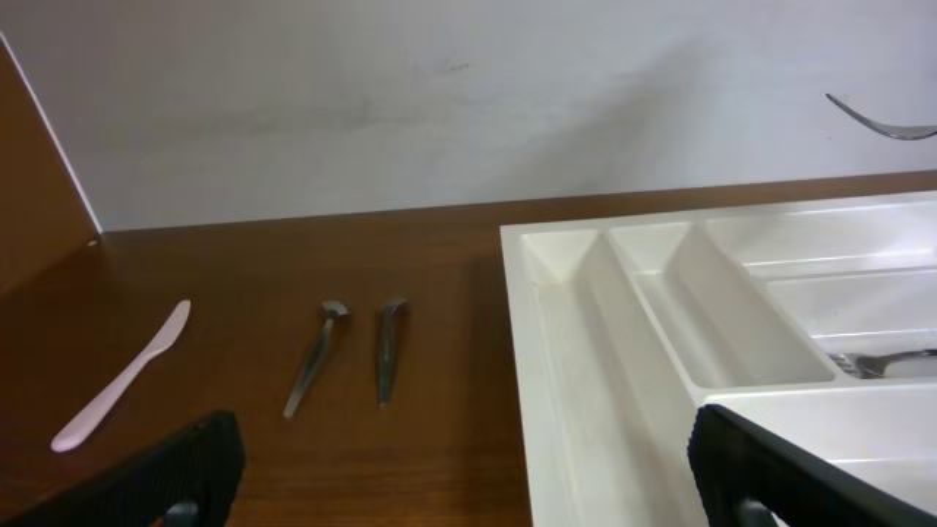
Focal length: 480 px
Q: In the camera's image, would moving the long shiny metal handle at (314, 359) straight to the right head it toward the silver metal fork at (860, 365)?
A: yes
Q: Viewing the camera frame correctly, on which side of the gripper is the silver metal fork at (860, 365), left or right?
A: right
Q: If the photo were rotated 360 degrees, which side would the long shiny metal handle at (314, 359) end up on, right or left?
A: left
